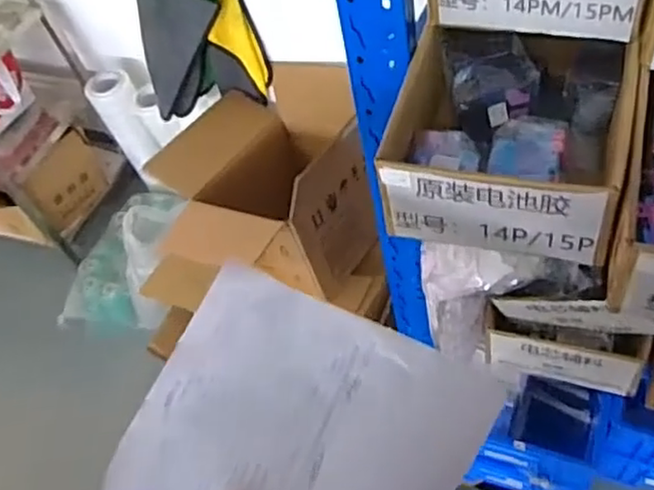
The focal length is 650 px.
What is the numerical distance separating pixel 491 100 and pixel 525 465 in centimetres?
72.8

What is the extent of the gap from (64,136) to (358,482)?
166.6 cm

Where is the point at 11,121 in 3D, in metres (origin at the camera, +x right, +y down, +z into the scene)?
(-0.801, -0.319, 1.812)

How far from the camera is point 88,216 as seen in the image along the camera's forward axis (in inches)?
79.40

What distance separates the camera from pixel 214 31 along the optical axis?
4.277ft

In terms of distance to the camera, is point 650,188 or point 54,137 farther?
point 54,137

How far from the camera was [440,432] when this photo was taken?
1.725ft

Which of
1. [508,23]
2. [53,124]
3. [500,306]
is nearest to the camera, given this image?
[508,23]

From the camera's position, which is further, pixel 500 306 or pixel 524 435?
pixel 524 435

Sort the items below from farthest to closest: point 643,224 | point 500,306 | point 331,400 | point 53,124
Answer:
1. point 53,124
2. point 500,306
3. point 643,224
4. point 331,400

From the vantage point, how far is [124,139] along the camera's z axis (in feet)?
6.236

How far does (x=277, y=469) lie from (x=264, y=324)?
0.109 metres

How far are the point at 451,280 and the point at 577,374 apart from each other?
0.819 feet

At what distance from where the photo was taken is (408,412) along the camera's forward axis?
1.697ft

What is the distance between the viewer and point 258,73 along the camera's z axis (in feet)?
4.546

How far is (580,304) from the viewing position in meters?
0.810

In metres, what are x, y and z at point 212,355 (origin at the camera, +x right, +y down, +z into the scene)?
(-0.084, 0.084, 0.509)

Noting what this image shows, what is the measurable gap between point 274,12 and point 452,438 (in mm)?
1243

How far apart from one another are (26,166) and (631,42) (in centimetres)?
162.8

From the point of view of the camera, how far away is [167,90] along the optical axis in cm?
136.9

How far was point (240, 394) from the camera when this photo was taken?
499 millimetres

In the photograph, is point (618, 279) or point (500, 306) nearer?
point (618, 279)

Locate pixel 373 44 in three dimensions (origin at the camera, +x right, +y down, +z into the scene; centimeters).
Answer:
(5.0, -20.8, 67.8)
